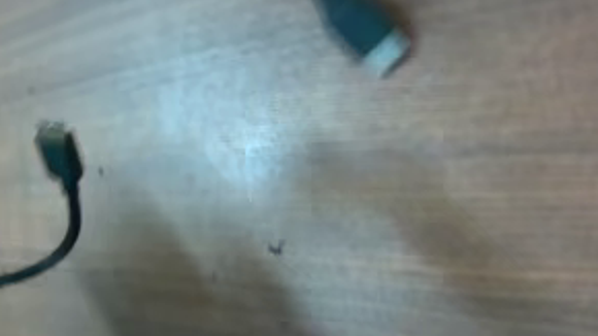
### Can you tell how far point (83, 122) is from the camera, in cm? Answer in a sentence.
Seen from the camera, point (83, 122) lies at a depth of 38.5 cm.

### Given 50 cm, is point (396, 172) nearer the camera than that? Return a boolean.
True

### Tell me if point (347, 168) is nearer to the camera than 55 cm. Return a boolean.
True

### Find the depth of point (54, 269). Give it in cm. Answer in a sentence.
The estimated depth of point (54, 269) from the camera is 39.2 cm.

### How far does the camera sit from point (405, 60), in cm? Answer in a sentence.
The depth of point (405, 60) is 28.5 cm.

### What's the camera depth reading for point (54, 36), in cm? Answer in a sentence.
Point (54, 36) is at a depth of 40.3 cm.

### Give me the range from the camera to point (151, 188). Give it in cm. Answer in a sentence.
Point (151, 188) has a depth from the camera of 35.3 cm.

